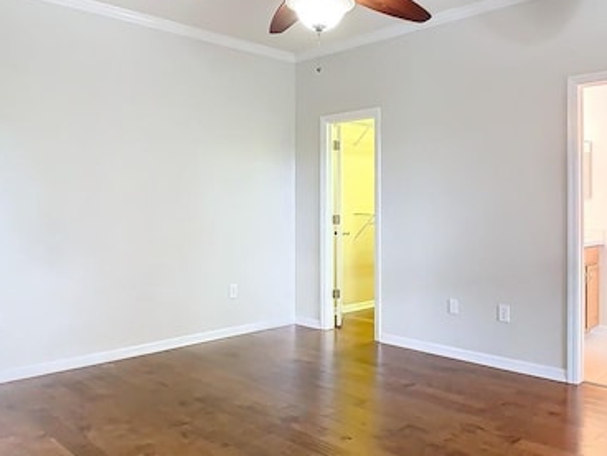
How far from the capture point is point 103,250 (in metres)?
4.48

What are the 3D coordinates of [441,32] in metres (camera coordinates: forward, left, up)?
(4.57, -1.12, 1.60)

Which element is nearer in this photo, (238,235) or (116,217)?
(116,217)

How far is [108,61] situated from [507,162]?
320 cm

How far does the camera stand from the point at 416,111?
4778mm

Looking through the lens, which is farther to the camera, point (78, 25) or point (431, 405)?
point (78, 25)

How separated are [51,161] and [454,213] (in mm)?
3132

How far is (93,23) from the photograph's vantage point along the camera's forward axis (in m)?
4.36

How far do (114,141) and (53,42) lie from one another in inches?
33.0

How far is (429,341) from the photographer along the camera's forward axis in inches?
187

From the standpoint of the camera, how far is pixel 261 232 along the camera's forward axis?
5.59 metres

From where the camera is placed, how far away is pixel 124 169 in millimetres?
4591

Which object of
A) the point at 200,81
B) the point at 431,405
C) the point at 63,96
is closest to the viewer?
the point at 431,405

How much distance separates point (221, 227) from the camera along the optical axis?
207 inches

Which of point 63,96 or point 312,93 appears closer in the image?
point 63,96

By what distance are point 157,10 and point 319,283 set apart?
9.47 ft

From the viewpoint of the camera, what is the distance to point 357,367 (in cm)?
434

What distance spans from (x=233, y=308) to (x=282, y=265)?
71 centimetres

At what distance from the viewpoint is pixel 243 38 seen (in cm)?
524

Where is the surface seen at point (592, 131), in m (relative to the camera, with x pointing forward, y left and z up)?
(5.56, -2.87, 0.96)

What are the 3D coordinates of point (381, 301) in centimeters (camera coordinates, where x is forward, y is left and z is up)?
(508, -70, -66)

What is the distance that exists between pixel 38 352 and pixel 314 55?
3640 mm

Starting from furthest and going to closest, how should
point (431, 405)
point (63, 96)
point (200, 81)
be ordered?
point (200, 81)
point (63, 96)
point (431, 405)
